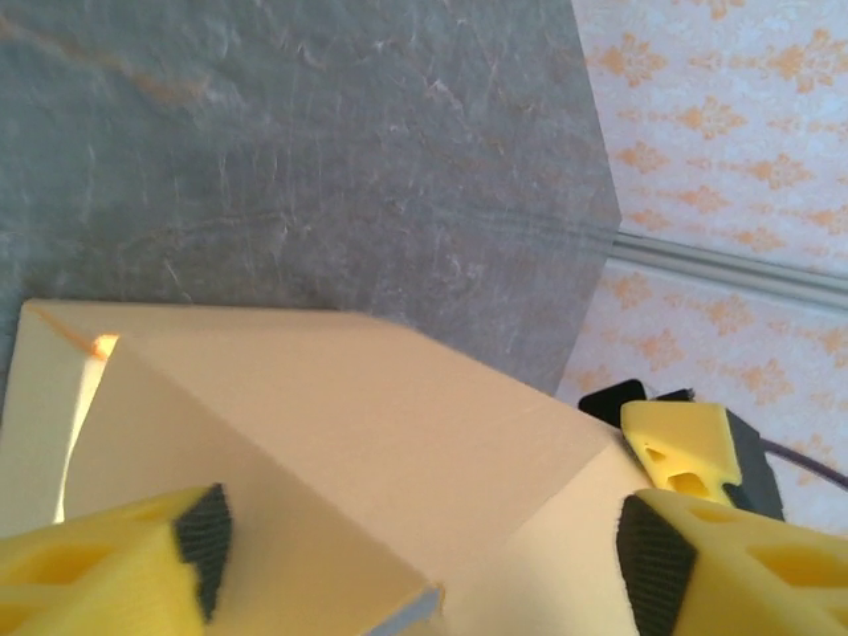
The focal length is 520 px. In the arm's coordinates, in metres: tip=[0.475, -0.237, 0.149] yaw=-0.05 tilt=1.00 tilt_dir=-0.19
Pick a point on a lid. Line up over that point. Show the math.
Lid: pixel (345, 451)
Spot straight below the gripper: (404, 501)
Gap right in the picture ~ 0.006 m, ignoring height (the point only appears left of the landing spot because of the viewpoint)
Gap up in the picture ~ -0.003 m
Picture right, in the arm's axes = (cos(yaw), sin(yaw)) = (cos(-0.05), sin(-0.05)) = (0.999, -0.050)
Picture up, in the arm's axes = (-sin(yaw), cos(yaw)) = (0.050, 0.999)
Move = gap right * picture right + gap up * picture up = 0.006 * (0.999, -0.050) + (-0.003) * (0.050, 0.999) = (0.006, -0.003) m
Target = tip + move = (0.475, -0.237) + (0.006, -0.003) = (0.481, -0.240) m
Length of the move = sqrt(0.006**2 + (-0.003)**2) = 0.007 m
Lined up to begin with (within 0.02 m)? 0.007 < 0.02, so yes
